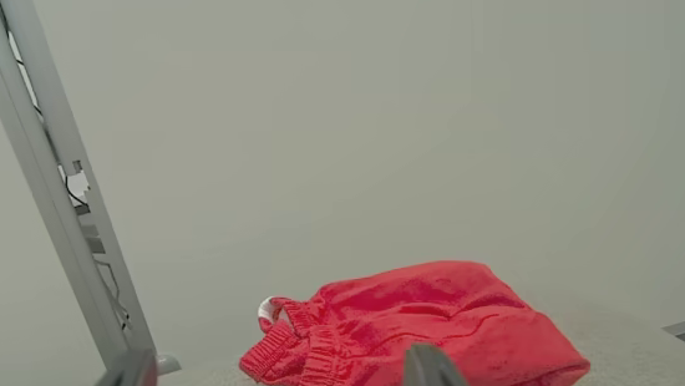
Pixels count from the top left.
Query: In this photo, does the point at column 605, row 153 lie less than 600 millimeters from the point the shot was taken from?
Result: No
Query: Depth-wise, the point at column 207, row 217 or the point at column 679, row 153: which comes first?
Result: The point at column 207, row 217
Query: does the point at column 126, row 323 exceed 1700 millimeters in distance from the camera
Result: No
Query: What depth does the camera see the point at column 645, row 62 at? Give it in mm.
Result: 805 millimeters
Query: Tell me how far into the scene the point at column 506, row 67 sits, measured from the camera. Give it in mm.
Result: 764 millimeters
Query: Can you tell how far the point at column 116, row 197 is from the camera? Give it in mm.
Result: 688 millimeters
